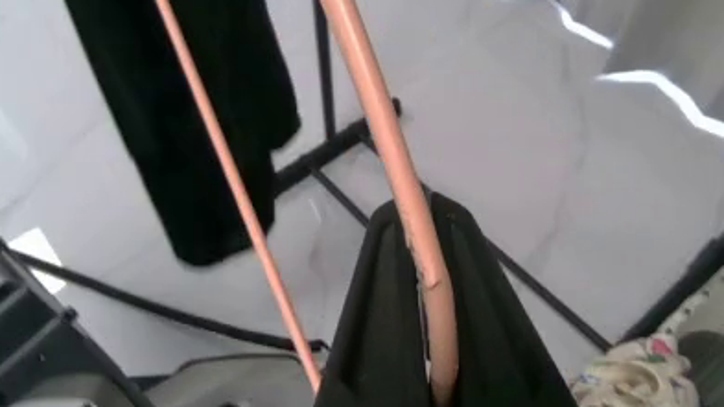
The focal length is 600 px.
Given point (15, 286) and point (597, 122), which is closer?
point (15, 286)

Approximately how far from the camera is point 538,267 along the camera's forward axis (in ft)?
4.023

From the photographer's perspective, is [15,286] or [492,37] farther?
[492,37]

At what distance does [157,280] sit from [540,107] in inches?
38.10

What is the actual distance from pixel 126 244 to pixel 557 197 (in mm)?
932

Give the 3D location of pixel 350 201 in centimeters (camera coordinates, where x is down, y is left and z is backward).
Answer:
(-0.4, 2.6, -130.1)

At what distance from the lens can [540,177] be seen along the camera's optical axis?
1.347 metres

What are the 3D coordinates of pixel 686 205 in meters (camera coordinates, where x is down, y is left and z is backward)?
(0.004, -0.713, -1.303)

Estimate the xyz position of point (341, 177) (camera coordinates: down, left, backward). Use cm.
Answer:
(-5.8, 4.7, -134.1)

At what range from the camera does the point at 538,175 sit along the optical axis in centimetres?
135.0

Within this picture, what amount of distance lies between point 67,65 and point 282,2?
576 millimetres

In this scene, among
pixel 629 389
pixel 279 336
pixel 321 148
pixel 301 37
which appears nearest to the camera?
pixel 629 389

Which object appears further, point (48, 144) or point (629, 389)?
point (48, 144)

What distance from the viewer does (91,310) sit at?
116.2 centimetres

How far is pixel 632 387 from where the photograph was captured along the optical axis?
1.890 feet

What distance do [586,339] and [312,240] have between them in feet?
1.907

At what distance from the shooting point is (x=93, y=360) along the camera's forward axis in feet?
1.264

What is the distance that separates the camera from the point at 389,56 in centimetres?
153.9

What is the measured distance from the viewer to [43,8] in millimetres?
1600

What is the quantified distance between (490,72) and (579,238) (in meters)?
0.499

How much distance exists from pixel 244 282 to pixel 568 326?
647mm

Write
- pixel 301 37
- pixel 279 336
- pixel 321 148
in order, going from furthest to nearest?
pixel 301 37, pixel 321 148, pixel 279 336

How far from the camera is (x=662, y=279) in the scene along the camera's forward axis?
120.7 centimetres
